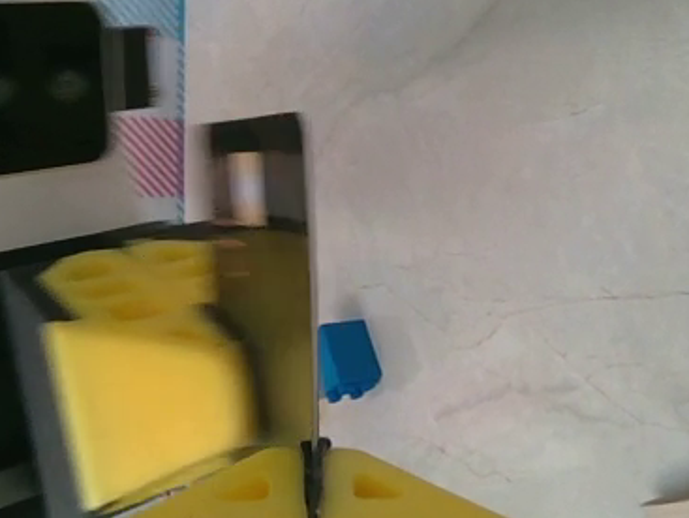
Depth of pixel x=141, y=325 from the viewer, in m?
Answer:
around 0.131m
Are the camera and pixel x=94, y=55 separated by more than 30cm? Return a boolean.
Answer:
false
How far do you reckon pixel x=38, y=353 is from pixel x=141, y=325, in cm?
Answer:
around 2.3cm
